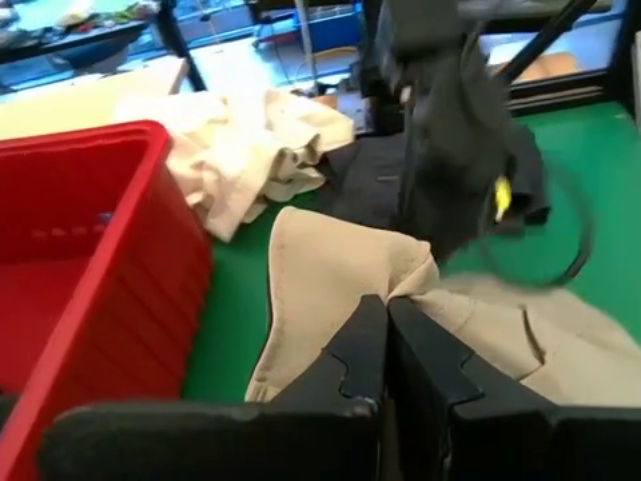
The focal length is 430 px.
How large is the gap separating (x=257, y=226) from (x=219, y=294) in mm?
125

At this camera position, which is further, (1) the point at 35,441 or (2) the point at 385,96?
(2) the point at 385,96

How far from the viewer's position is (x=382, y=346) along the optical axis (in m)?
0.078

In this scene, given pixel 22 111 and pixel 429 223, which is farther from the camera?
pixel 22 111

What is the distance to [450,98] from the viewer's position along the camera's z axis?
11.60 inches

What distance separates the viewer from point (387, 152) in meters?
0.663

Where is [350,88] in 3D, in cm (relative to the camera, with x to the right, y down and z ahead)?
(5.7, -28.5, 81.4)

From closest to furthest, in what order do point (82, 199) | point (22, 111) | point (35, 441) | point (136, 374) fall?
point (35, 441), point (136, 374), point (82, 199), point (22, 111)

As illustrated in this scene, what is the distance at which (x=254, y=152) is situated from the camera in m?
0.593

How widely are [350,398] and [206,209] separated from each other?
0.602 m

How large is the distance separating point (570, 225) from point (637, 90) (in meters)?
0.252

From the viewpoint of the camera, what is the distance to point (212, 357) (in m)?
0.526

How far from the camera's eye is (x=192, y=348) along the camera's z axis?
1.769 feet

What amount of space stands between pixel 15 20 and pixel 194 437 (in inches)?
106.28

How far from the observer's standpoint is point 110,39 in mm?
1861

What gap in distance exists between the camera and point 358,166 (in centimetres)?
65.9

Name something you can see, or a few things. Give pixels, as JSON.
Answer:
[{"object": "khaki garment", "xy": [417, 273]}]

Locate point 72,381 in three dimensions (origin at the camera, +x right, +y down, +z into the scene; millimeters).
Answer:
(-179, 102, 315)
